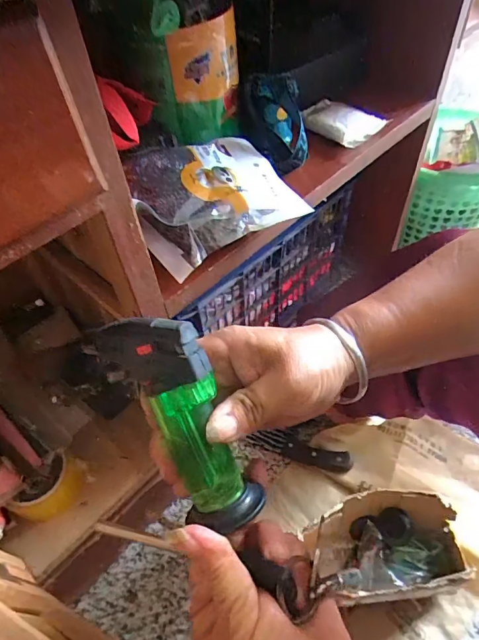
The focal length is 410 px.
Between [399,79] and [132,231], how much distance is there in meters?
0.499

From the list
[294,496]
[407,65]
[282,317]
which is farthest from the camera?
[282,317]

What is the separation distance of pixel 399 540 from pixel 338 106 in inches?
23.90

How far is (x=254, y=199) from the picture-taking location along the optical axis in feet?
1.354

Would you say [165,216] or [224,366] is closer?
[224,366]

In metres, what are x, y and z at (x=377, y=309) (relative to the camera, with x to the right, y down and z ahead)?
(0.088, -0.007, 0.263)

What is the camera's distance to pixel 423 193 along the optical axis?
0.808m

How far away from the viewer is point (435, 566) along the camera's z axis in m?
0.544

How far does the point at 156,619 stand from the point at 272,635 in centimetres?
48.9

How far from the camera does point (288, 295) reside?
2.813ft

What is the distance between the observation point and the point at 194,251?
42.6 cm

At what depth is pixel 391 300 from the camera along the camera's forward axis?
0.267 m

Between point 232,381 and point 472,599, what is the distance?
0.569 meters

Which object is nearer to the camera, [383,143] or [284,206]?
[284,206]

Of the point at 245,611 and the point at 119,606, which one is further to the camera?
the point at 119,606

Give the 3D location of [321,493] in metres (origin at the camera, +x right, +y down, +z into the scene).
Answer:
(0.129, 0.272, 0.651)

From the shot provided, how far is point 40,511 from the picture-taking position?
20.33 inches

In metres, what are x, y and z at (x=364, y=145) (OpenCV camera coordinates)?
(0.165, -0.230, 0.545)

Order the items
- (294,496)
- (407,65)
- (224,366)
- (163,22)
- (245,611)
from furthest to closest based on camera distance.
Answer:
(294,496), (407,65), (163,22), (224,366), (245,611)

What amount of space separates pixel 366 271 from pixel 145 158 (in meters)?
0.703

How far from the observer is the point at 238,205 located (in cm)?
40.7

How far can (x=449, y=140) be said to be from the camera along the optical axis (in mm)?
871

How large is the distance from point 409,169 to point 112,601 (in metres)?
0.846
